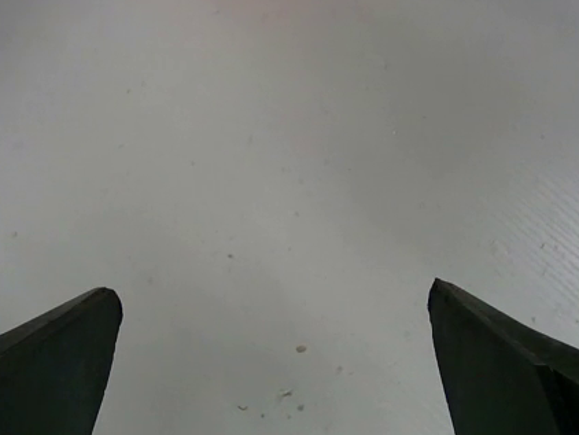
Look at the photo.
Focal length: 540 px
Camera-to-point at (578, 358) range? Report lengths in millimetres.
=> 91 millimeters.
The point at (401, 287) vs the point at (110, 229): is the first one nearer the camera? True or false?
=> True.
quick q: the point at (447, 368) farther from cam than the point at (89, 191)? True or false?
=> False.
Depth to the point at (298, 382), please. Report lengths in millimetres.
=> 308 millimeters.
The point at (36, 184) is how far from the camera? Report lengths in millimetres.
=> 380 millimeters.
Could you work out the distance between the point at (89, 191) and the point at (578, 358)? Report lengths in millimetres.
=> 334 millimeters.
